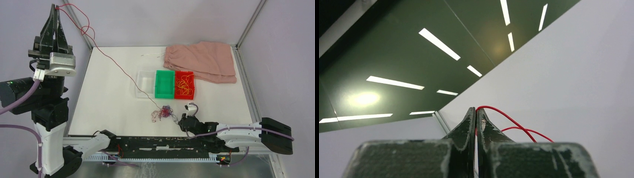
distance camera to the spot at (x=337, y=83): 2.04 meters
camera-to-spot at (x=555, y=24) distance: 0.71 meters
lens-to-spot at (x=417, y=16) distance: 1.93 meters
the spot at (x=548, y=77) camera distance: 0.70 meters
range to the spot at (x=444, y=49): 1.84 meters
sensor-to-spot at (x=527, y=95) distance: 0.72 meters
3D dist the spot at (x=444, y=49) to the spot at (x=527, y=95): 1.37 meters
